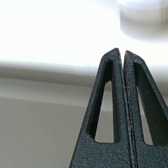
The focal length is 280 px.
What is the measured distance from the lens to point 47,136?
14.97 inches

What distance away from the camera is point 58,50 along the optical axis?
35.6 cm

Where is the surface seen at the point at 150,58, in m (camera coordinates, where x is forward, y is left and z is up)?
(0.342, -0.083, 0.032)

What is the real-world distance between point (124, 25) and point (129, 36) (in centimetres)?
2.4

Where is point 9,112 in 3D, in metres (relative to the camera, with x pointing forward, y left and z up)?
(0.369, 0.096, -0.037)

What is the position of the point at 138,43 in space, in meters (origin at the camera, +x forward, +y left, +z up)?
(0.367, -0.073, 0.055)

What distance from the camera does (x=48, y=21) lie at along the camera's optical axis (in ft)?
1.376

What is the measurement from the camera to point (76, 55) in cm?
34.5

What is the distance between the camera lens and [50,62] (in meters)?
0.334

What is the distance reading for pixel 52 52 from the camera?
0.353 m

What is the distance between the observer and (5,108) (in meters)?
0.367

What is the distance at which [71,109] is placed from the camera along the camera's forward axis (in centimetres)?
34.0

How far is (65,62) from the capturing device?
0.333 m
